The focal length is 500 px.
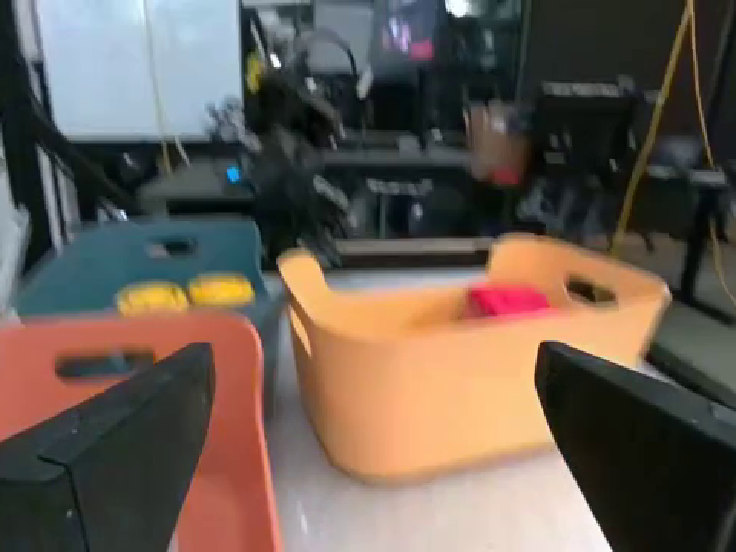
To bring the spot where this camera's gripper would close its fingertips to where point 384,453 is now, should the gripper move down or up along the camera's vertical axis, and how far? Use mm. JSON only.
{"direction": "down", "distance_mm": 96}

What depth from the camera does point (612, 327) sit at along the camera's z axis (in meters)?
0.349

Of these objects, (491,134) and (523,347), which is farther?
(491,134)

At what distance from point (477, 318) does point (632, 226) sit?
3163 millimetres

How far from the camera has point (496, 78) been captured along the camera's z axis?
11.977 feet

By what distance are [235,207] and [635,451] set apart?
109.8 centimetres

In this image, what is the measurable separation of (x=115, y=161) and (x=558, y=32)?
3106 mm

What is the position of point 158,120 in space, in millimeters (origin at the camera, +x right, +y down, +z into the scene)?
(-1384, -1028, 3193)

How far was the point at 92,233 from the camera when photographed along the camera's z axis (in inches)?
20.34

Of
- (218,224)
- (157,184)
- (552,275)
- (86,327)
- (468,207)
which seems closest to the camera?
(86,327)

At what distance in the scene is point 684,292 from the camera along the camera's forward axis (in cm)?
300.7

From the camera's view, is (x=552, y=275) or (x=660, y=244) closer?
(x=552, y=275)

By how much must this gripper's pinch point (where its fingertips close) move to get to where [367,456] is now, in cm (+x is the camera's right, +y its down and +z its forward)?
(-0.3, 9.8, 21.4)

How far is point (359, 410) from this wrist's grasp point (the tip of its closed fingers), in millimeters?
207

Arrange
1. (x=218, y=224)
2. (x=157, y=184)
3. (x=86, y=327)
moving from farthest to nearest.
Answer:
(x=157, y=184)
(x=218, y=224)
(x=86, y=327)

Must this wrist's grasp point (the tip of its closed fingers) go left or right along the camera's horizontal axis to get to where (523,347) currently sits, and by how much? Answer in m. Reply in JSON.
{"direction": "right", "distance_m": 0.096}

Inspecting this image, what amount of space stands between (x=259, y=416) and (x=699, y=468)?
23.1 centimetres

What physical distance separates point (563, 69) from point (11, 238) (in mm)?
3636

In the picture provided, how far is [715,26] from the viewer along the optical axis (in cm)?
281.9

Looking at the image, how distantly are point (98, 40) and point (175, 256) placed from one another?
3.088 metres

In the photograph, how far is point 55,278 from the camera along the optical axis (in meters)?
0.425

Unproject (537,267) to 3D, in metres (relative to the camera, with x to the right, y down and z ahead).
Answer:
(0.163, -0.008, 0.499)

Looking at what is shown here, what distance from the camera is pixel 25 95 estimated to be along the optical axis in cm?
63.1

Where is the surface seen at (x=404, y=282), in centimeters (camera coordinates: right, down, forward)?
(5.1, 1.0, 73.8)

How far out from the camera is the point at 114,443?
0.065m

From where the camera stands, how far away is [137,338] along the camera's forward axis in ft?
0.966
